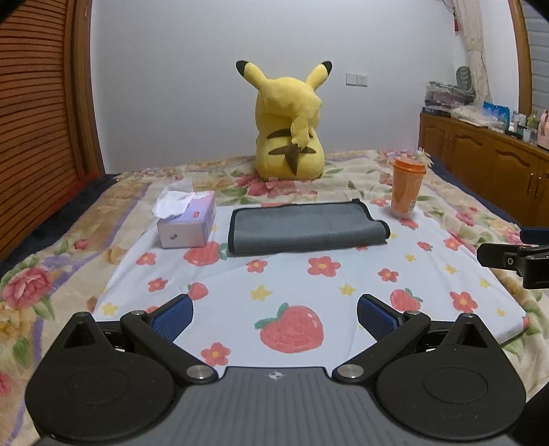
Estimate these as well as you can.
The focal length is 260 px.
<question>Please tell me the depth of the white strawberry-print cloth at (309, 285) as seen from the camera. Measure in centimeters. Roughly is fine.</question>
<answer>37 cm</answer>
<question>Which one is farther, camera-wise: the point at (417, 239) or the yellow Pikachu plush at (290, 127)?</question>
<answer>The yellow Pikachu plush at (290, 127)</answer>
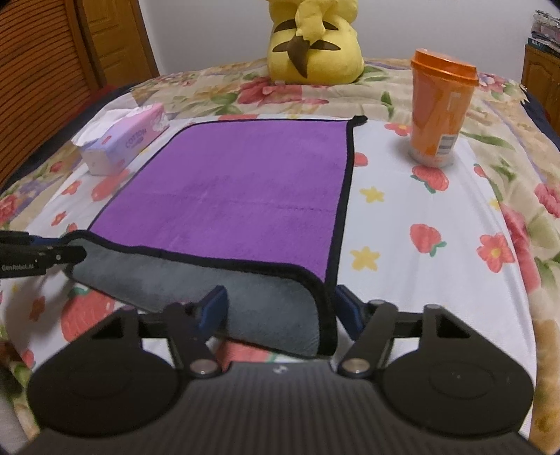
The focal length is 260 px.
<question>Please tell me the depth of the orange lidded cup at (438, 109) as seen from the camera. Measure in centimeters. Roughly is fine.</question>
<answer>22 cm</answer>
<question>Which one is farther, camera-wise: the point at (383, 124) or the point at (202, 33)?</question>
<answer>The point at (202, 33)</answer>
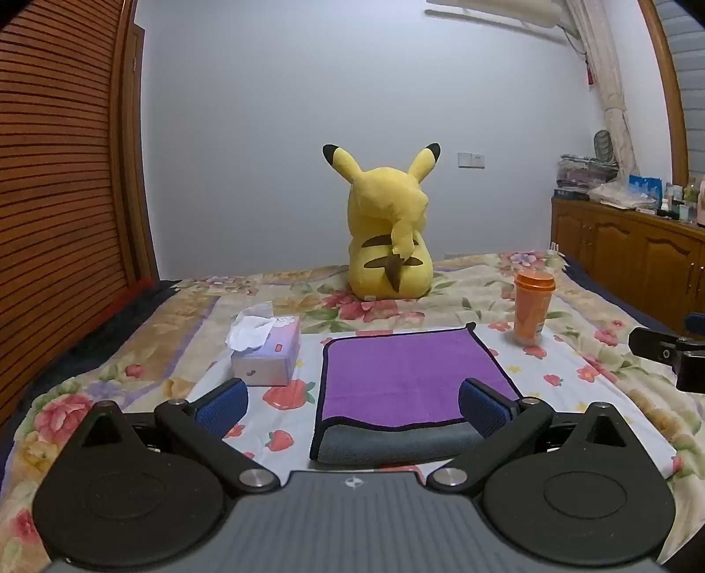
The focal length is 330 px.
<question>Please tell me the depth of the grey underside at (397, 443) as seen from the camera. Measure in centimeters. Roughly is fine.</question>
<answer>34 cm</answer>
<question>Which one is farther, camera-wise: the tissue box at (267, 353) or the yellow plush toy at (388, 229)?</question>
<answer>The yellow plush toy</answer>
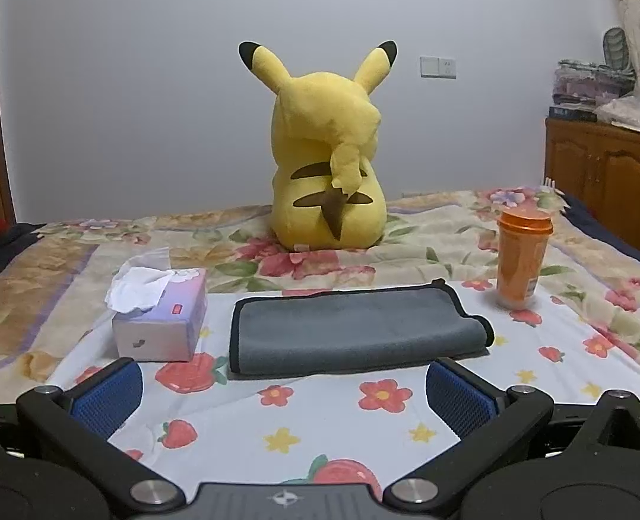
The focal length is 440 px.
<question>Please tell me the depth of the towel at (358, 333) as seen from the camera. Measure in centimeters. Roughly is fine.</question>
<answer>51 cm</answer>
<question>Which one is farther, camera-wise: the point at (175, 166) or the cup at (522, 259)?</question>
<answer>The point at (175, 166)</answer>
